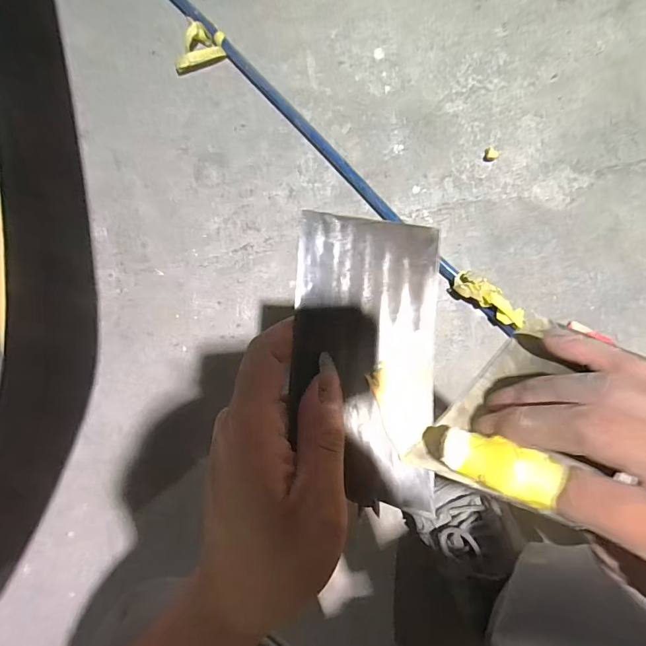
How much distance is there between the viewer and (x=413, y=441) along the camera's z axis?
206mm

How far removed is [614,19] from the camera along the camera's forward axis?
0.47m

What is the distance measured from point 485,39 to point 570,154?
16.8 cm

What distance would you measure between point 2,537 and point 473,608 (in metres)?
0.48

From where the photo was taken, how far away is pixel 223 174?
1.667ft

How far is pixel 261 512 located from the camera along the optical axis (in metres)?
0.16

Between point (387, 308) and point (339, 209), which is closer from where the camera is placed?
point (387, 308)

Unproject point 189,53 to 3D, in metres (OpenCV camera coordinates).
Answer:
(-0.160, -0.322, 0.494)

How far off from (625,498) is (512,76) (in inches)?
19.47

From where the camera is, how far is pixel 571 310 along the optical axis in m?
0.47

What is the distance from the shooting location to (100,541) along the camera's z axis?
50.7 centimetres

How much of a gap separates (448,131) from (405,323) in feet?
1.20

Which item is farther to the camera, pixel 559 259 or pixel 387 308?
pixel 559 259

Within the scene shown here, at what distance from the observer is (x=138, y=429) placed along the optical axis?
1.660 ft

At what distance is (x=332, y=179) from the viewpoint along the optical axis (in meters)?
0.49

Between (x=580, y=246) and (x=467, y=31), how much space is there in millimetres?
285

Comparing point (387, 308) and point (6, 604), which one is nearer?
point (387, 308)

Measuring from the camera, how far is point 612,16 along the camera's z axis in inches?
18.47

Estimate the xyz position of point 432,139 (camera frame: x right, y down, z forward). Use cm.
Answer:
(12.9, -21.6, 48.7)

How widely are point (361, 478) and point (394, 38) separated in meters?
0.51

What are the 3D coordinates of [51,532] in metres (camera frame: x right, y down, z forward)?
(-0.331, 0.256, 0.505)
